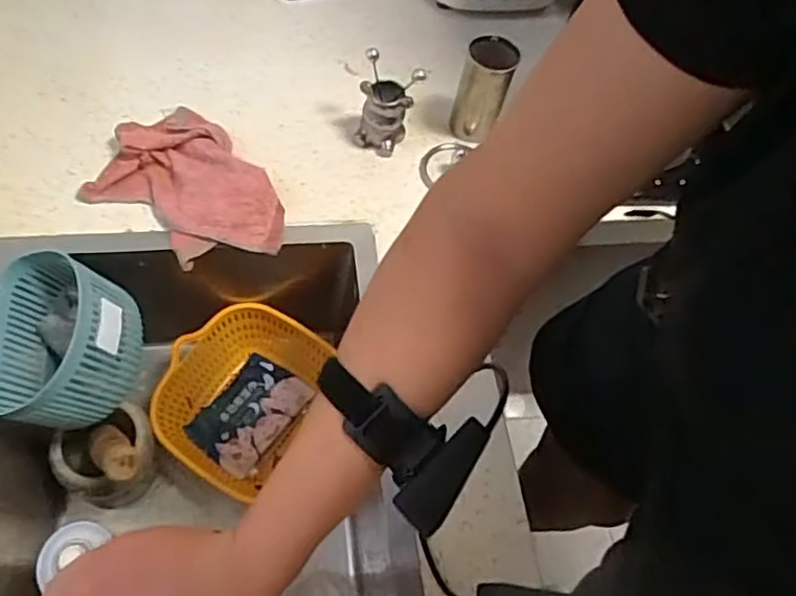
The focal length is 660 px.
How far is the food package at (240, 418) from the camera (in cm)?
79.9
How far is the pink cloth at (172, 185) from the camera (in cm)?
71.3
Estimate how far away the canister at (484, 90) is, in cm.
74.8
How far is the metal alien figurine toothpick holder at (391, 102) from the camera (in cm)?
74.3
